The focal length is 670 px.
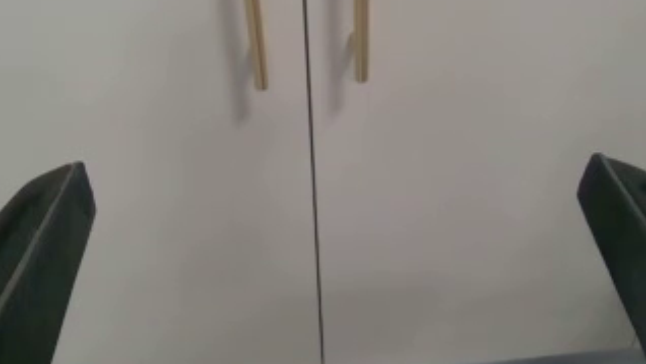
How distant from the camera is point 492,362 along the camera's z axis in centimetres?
84.5

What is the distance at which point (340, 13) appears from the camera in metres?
0.515

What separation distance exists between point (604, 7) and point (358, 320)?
0.413 metres

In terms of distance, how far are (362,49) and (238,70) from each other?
3.95 inches

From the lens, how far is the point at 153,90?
529mm

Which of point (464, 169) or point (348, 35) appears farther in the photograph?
point (464, 169)

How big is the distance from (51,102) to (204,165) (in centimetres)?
13.8

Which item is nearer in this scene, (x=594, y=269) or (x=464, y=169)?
(x=464, y=169)

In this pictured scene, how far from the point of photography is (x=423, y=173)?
2.072ft

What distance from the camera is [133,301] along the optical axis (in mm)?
678

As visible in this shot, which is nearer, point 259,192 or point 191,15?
point 191,15

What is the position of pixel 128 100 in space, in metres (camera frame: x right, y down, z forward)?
(-0.158, -0.066, 0.530)

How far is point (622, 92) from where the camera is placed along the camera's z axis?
0.604m

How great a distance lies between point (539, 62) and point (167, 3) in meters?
0.311

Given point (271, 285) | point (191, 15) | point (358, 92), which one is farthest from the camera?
point (271, 285)

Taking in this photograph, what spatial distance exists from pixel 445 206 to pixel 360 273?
12.0 centimetres

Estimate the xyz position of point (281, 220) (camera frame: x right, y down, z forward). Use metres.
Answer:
(-0.042, 0.038, 0.642)

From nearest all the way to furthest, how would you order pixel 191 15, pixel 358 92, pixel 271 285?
1. pixel 191 15
2. pixel 358 92
3. pixel 271 285

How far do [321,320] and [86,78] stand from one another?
15.17 inches

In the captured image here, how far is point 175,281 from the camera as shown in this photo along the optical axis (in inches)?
26.39

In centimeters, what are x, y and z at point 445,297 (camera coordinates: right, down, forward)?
(13.8, 13.3, 75.2)

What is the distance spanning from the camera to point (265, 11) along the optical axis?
0.503 metres

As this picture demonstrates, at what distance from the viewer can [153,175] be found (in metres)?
0.583
